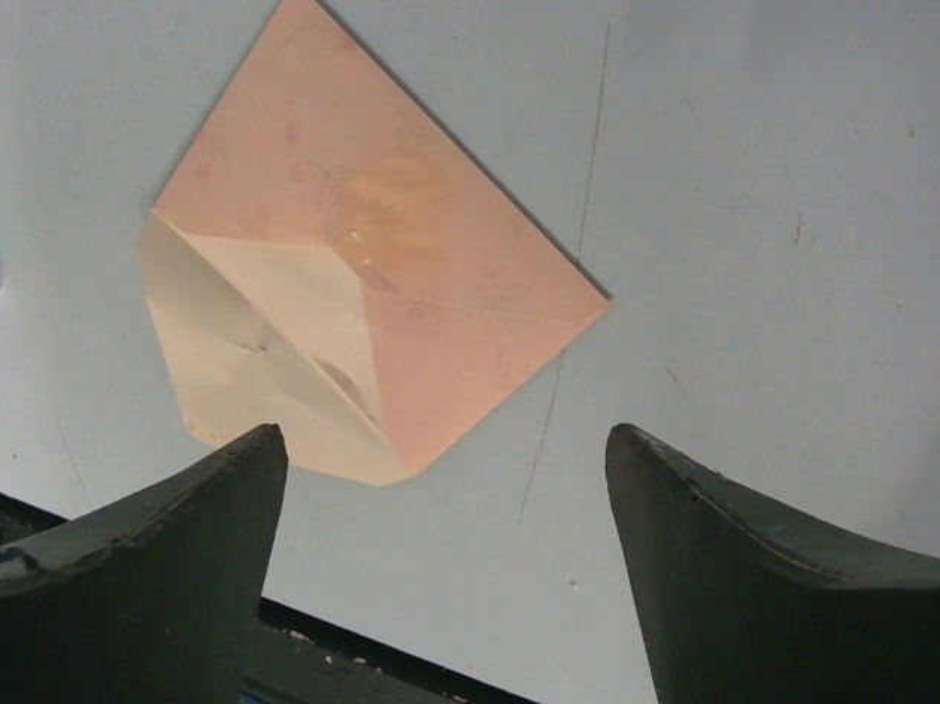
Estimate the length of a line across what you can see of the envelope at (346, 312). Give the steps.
Real size ≈ 16.1 cm
Edges: (189, 150), (464, 433)
Apparent size = √((464 − 189)² + (433 − 150)²) = 395 px
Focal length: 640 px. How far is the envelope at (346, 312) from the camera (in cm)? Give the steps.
Depth = focal length × real size ÷ apparent size = 640 × 16.1 ÷ 395 = 26.1 cm
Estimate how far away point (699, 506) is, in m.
0.095
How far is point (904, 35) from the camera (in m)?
0.176
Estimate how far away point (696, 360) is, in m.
0.224
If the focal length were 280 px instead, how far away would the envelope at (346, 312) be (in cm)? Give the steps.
Depth = focal length × real size ÷ apparent size = 280 × 16.1 ÷ 395 = 11.4 cm
